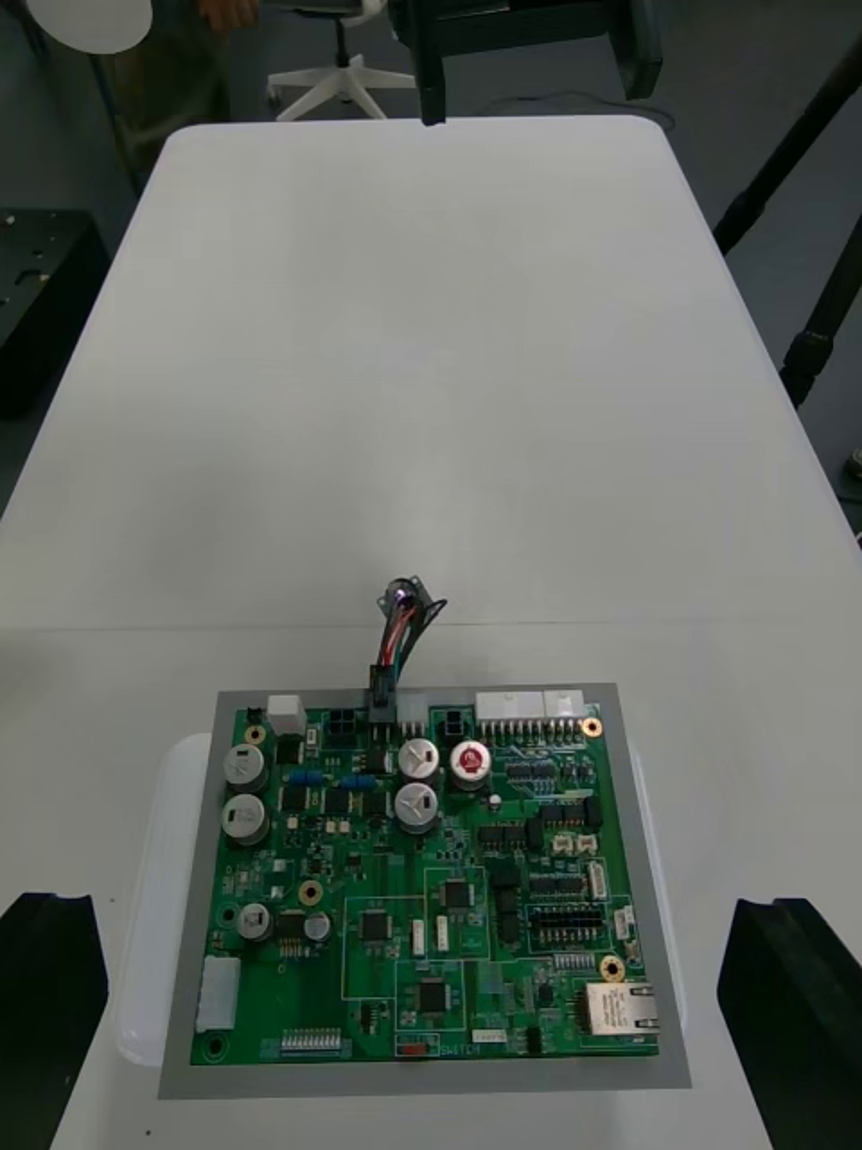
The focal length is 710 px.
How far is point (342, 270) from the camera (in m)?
0.815
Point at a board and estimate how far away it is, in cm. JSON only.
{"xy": [507, 917], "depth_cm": 28.1}
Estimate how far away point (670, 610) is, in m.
0.551
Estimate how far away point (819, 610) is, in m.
0.547
